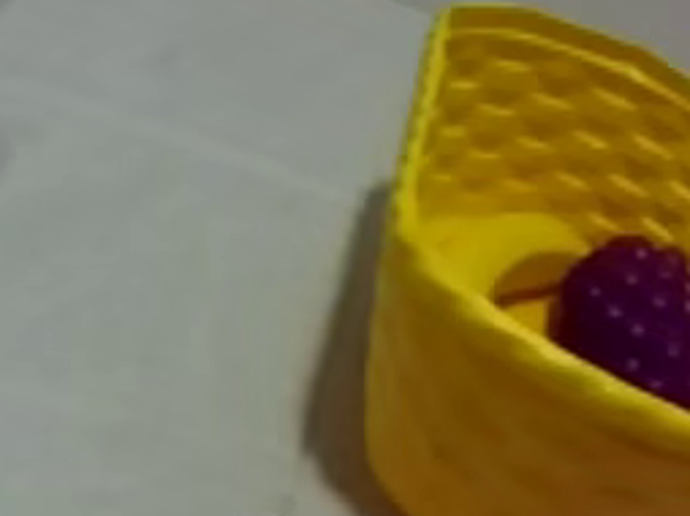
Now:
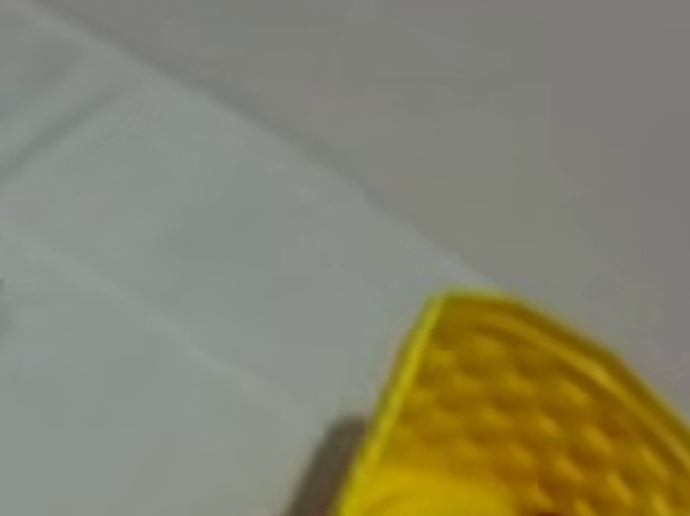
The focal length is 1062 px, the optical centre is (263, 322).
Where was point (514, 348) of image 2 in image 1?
[538, 60]
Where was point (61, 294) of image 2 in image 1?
[52, 120]
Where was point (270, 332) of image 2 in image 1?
[281, 118]
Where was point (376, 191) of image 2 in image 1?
out of view
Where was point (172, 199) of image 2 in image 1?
[150, 18]
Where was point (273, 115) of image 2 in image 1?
out of view
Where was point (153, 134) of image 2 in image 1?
out of view
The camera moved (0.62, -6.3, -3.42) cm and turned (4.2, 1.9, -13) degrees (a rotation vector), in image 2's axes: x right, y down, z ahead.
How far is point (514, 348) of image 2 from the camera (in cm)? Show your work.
Match in image 1: (538, 60)
Lens distortion: too large to triangulate
Estimated depth ≈ 46.6 cm
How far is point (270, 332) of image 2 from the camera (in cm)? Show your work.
Match in image 1: (281, 118)
Lens distortion: small
With the camera's turn undone = (281, 118) rotated by (-4.2, -1.9, 13) degrees = (282, 202)
Shift in y = 202 - 332 = -130 px
Pixels from centre = 202 - 322 = -120 px
Depth = (focal length * move down - pixels from centre * move ahead) / shift = (1062 * (-6.3) - (-120) * (-3.42)) / (-130) = (-6690.6 - 410.4) / (-130) = -7101 / (-130) = 54.6 cm
